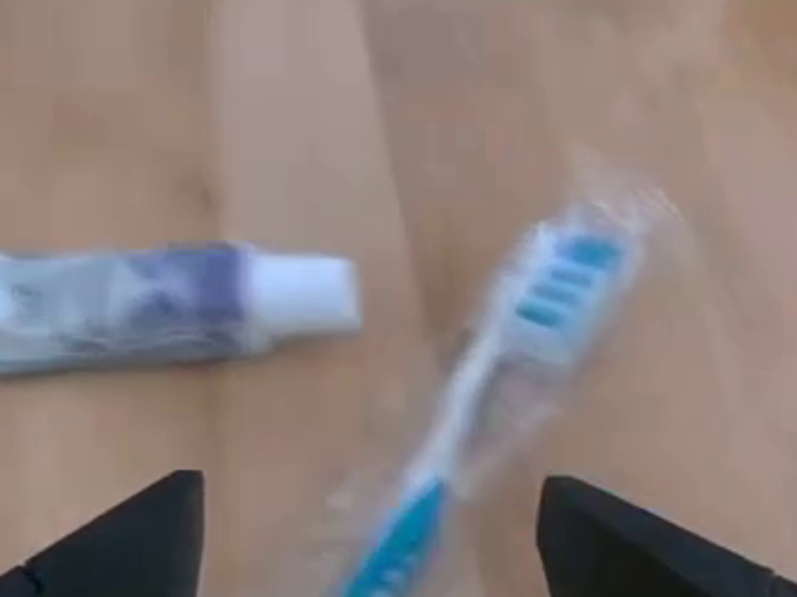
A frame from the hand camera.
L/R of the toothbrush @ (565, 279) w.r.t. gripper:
right
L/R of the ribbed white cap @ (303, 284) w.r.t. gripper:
left
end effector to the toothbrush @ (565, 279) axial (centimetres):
6.1
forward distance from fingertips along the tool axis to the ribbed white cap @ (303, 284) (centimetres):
6.1
